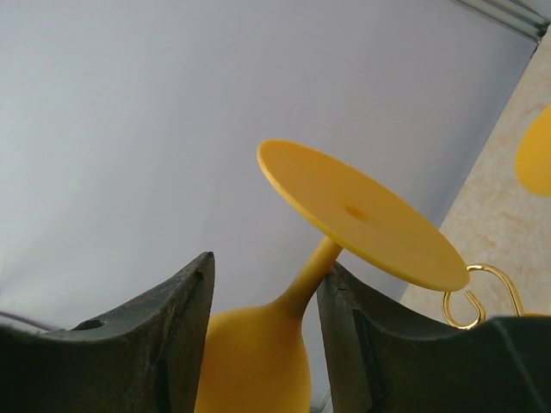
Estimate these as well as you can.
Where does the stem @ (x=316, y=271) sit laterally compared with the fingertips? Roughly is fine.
It's 2 centimetres to the right.
